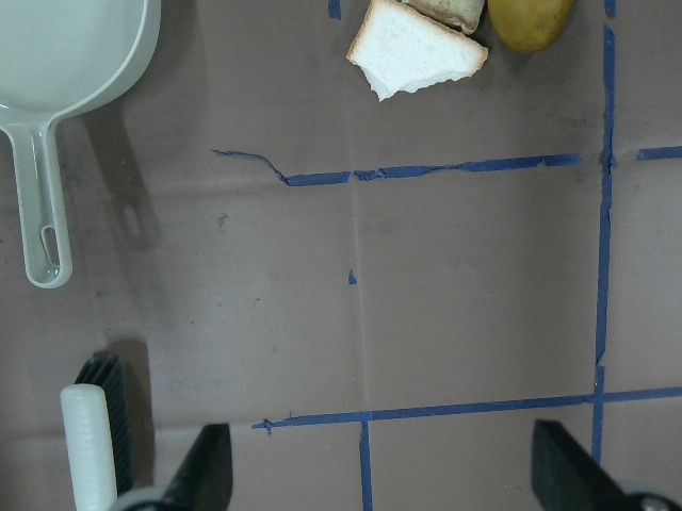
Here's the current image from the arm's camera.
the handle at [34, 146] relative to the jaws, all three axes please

left 9.9 inches, then up 4.6 inches, then forward 9.3 inches

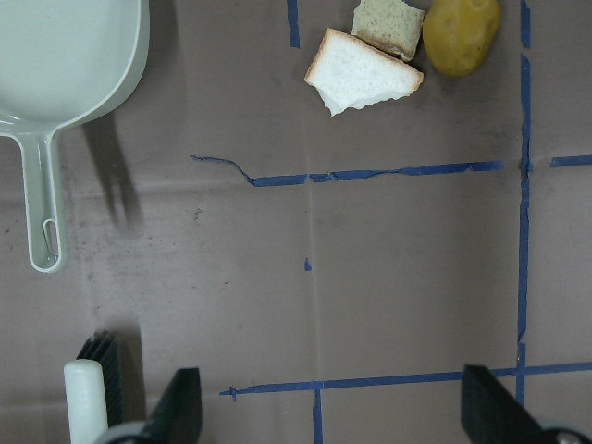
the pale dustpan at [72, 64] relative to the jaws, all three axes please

left 9.6 inches, then up 7.4 inches, then forward 11.9 inches

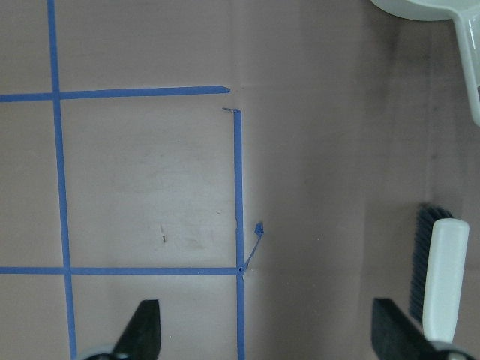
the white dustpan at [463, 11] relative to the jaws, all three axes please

right 8.5 inches, then up 8.2 inches, then forward 8.8 inches

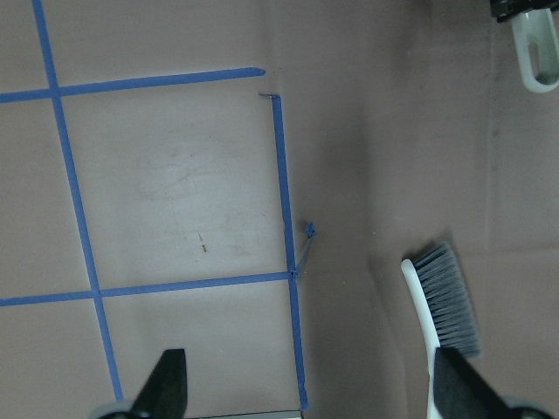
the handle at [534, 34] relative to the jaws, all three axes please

right 8.8 inches, then up 7.8 inches, then forward 9.6 inches

